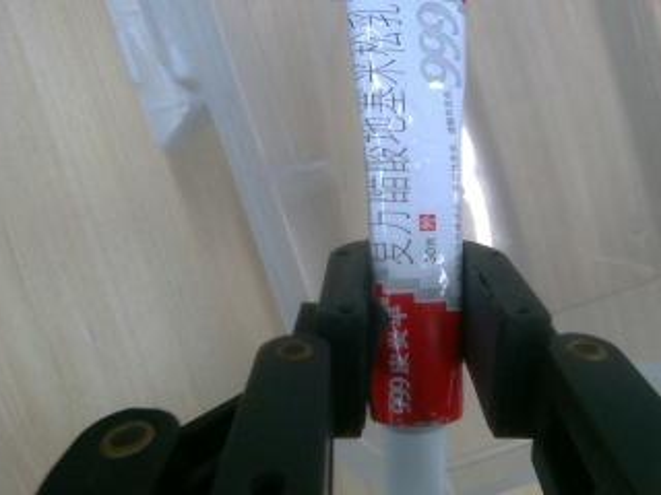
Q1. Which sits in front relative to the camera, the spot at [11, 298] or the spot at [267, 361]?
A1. the spot at [267, 361]

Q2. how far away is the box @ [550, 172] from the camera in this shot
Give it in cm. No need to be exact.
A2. 21 centimetres

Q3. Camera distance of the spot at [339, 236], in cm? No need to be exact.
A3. 22 centimetres

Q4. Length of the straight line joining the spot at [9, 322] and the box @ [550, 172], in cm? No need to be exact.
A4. 28 centimetres

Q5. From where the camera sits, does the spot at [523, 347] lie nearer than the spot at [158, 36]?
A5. yep

